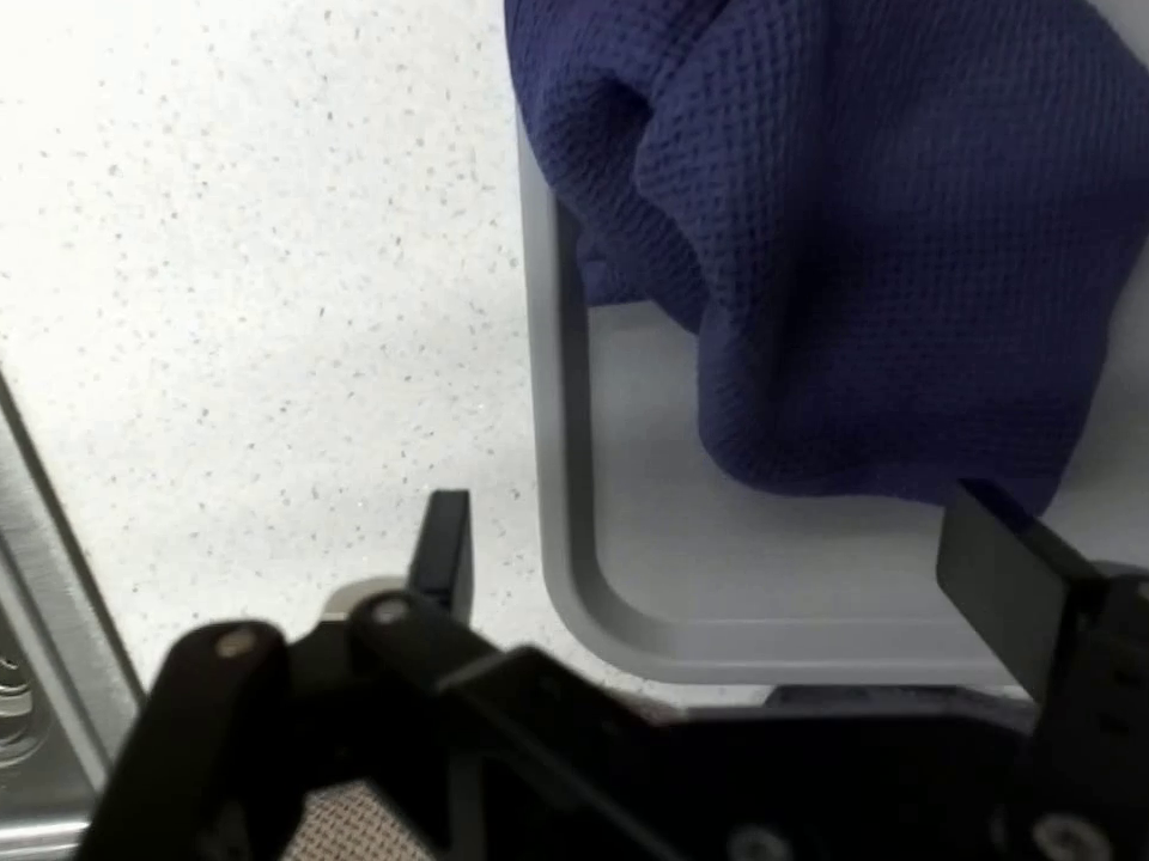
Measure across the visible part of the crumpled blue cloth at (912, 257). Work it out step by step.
Real span ≈ 18.0 cm
Edge pixels: (577, 257), (1138, 257)
Span in pixels = 1138 - 577 = 561 px
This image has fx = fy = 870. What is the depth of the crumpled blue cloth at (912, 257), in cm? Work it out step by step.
Depth = focal length * real span / span in pixels = 870 * 18.0 / 561 = 27.9 cm
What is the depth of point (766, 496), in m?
0.336
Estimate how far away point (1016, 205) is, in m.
0.263
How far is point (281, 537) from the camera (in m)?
0.359
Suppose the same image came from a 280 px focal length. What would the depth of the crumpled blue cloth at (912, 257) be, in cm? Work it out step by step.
Depth = focal length * real span / span in pixels = 280 * 18.0 / 561 = 9.0 cm
